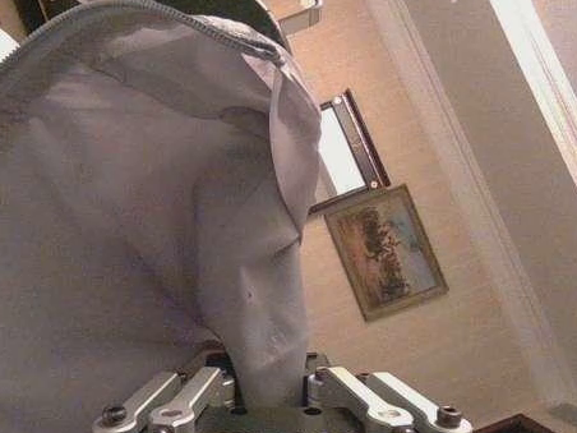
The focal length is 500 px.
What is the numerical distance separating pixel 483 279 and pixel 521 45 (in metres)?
1.616

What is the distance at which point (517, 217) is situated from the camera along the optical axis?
3.475 meters

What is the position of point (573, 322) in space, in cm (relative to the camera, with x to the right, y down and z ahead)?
(179.6, 67.6, 328.7)

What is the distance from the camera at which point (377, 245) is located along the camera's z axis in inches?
144.51

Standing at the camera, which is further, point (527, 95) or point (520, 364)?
point (520, 364)

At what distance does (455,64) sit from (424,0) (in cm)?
48.6

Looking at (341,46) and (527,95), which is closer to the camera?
(527,95)

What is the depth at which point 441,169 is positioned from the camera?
12.296 ft

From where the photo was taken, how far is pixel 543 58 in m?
2.753

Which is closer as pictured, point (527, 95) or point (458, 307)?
point (527, 95)

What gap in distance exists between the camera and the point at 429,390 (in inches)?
137.58

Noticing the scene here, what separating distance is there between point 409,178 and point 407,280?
29.08 inches

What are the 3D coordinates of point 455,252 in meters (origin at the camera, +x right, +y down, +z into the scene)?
(1.181, 0.261, 3.685)

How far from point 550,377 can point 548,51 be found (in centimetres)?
221.5

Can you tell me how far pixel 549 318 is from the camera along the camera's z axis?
140.83 inches

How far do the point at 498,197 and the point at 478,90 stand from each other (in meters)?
0.776

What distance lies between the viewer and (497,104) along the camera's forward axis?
318.3cm

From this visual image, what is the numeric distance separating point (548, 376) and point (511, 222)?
1115 millimetres

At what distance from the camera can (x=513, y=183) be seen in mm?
3348

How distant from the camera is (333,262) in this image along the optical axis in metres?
3.657

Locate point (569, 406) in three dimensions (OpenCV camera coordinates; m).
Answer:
(1.851, 1.261, 3.388)
